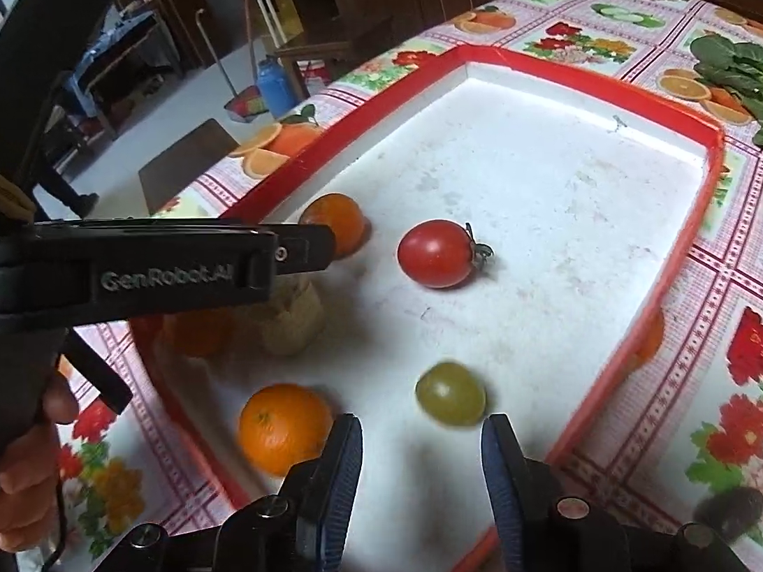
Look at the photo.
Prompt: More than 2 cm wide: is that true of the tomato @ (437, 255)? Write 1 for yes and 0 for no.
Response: 1

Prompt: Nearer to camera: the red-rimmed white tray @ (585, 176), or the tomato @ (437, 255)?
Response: tomato

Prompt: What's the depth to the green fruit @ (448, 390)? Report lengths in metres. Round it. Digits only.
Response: 0.15

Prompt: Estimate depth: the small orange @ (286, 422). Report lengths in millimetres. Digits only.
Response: 142

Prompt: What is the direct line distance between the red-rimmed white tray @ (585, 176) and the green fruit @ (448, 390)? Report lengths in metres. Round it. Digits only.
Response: 0.15

